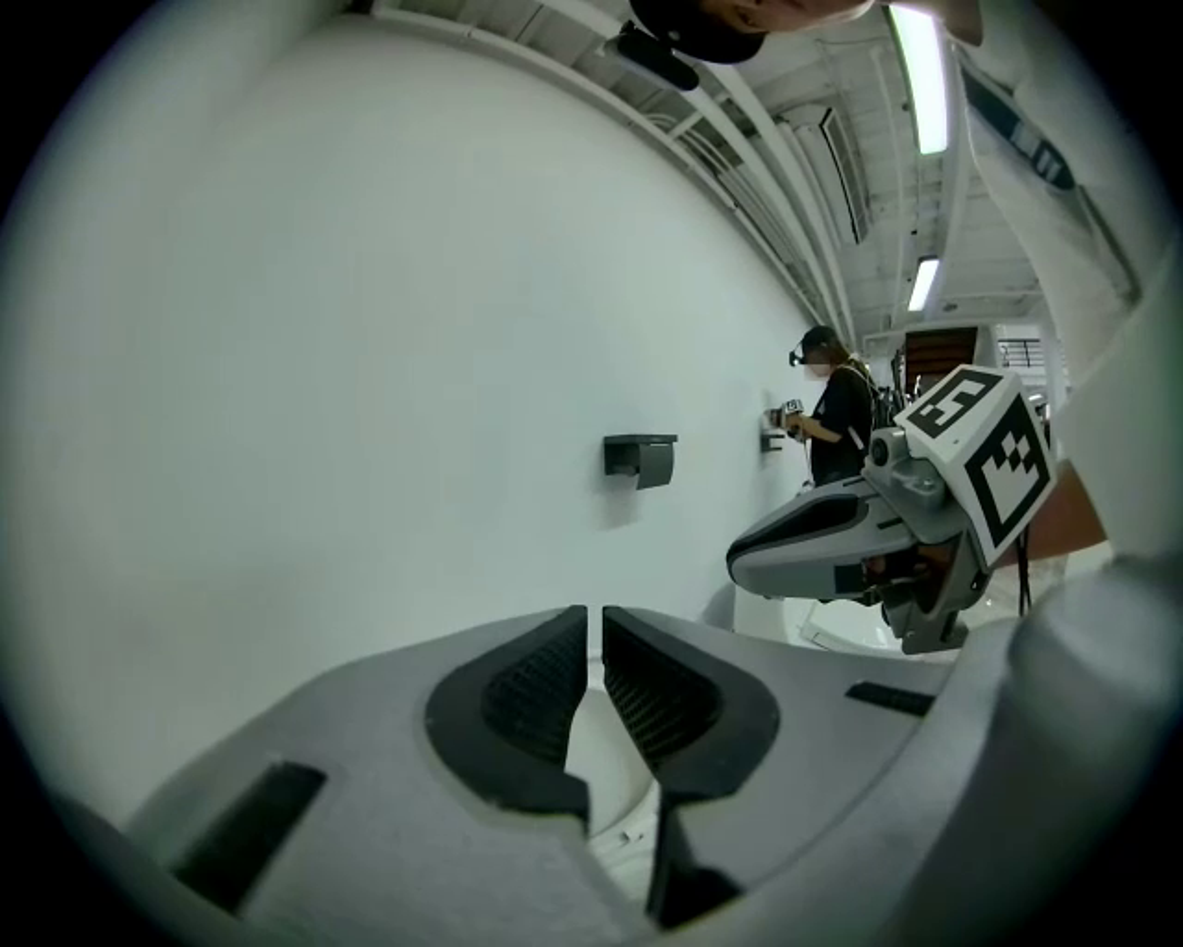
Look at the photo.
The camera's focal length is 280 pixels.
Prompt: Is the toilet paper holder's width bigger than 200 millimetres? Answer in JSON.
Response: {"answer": false}

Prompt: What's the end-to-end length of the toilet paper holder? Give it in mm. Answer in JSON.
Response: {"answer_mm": 179}

